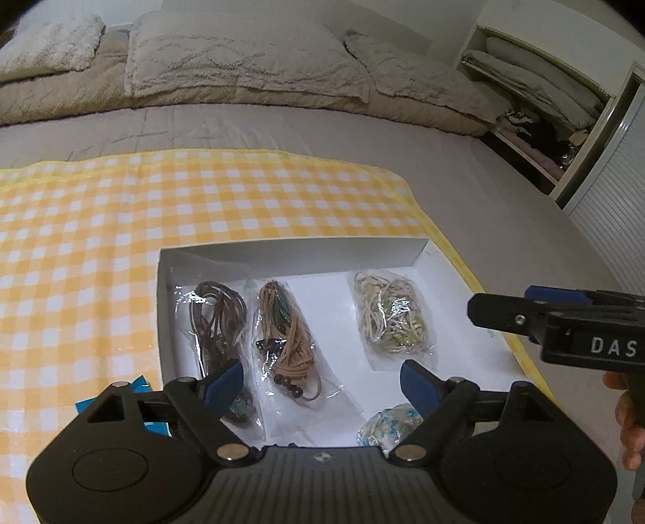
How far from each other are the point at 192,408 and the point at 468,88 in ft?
4.69

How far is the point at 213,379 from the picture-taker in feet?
0.35

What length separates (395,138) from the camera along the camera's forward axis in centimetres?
74.6

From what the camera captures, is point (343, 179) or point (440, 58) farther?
point (440, 58)

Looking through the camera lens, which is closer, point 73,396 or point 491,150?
point 73,396

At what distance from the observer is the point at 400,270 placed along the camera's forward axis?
376mm

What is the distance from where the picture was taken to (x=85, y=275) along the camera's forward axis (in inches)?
9.23

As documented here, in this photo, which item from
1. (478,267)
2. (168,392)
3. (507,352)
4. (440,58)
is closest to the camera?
(168,392)

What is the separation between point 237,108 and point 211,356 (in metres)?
0.64

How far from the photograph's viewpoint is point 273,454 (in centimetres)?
6.0

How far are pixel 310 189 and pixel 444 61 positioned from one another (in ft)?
4.47

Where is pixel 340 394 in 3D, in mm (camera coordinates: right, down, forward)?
(16, 85, 243)

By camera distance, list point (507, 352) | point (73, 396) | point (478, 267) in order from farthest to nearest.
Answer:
point (478, 267), point (507, 352), point (73, 396)

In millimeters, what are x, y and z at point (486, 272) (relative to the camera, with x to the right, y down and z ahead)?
(278, -36, 452)

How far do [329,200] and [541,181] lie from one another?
1151 millimetres

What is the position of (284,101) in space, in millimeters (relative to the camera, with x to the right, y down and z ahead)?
(-98, -510, 673)

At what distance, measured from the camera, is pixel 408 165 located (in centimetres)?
63.6

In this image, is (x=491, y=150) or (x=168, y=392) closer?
(x=168, y=392)

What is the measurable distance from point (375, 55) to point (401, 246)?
918 millimetres

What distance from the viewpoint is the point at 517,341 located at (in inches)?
14.27

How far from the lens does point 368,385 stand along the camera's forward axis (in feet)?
0.84

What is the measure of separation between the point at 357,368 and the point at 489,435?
20.7cm

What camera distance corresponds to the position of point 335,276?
329 mm
